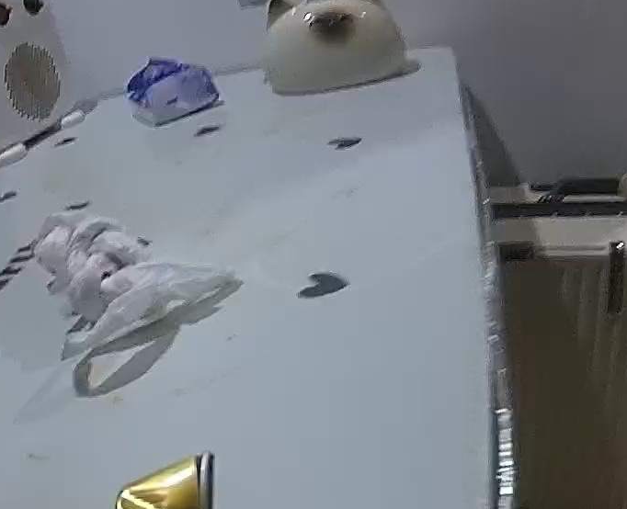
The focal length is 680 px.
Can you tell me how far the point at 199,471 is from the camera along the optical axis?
134 mm

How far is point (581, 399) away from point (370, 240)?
2.013 ft

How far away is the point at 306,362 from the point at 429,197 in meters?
0.193

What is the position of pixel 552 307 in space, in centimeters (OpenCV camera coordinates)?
(30.7, 5.7, 83.8)

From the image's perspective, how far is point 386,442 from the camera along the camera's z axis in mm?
257

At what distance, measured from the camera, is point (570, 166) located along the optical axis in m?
0.977

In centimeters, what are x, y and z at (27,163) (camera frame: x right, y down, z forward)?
(-35.0, -12.3, 79.9)

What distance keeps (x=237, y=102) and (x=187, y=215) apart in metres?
0.341

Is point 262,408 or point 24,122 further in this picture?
point 24,122

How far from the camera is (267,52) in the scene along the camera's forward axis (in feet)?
2.637

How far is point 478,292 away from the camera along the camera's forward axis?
13.62 inches

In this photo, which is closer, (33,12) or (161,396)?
(161,396)

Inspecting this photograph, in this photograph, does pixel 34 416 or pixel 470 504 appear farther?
pixel 34 416

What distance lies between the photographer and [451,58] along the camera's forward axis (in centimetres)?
85.1

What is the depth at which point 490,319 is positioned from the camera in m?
0.323

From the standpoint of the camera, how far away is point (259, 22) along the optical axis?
0.974m

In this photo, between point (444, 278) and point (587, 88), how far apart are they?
699 millimetres

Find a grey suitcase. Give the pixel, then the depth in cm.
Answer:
(604,366), 85.9 cm
